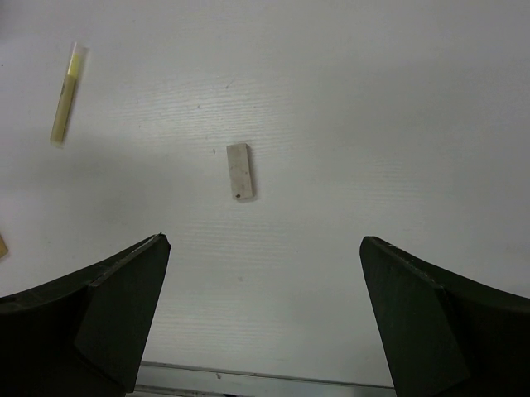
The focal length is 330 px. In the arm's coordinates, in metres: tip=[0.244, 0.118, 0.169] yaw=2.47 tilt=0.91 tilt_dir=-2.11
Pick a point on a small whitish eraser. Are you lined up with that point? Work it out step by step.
Small whitish eraser: pixel (238, 152)
Spot straight below the gripper: (295, 225)
Error right in the picture ≈ -0.054 m
Error up in the picture ≈ 0.072 m
Picture right, in the arm's axes = (cos(yaw), sin(yaw)) = (cos(2.47), sin(2.47)) = (-0.783, 0.622)
Picture up, in the arm's axes = (-sin(yaw), cos(yaw)) = (-0.622, -0.783)
Move = error right × picture right + error up × picture up = -0.054 × (-0.783, 0.622) + 0.072 × (-0.622, -0.783) = (-0.003, -0.090) m
New position = tip + move = (0.244, 0.118) + (-0.003, -0.090) = (0.241, 0.028) m
Distance to move = √((-0.003)² + (-0.090)²) = 0.090 m
Lined up (within 0.02 m)? 0.090 ≥ 0.02, so no
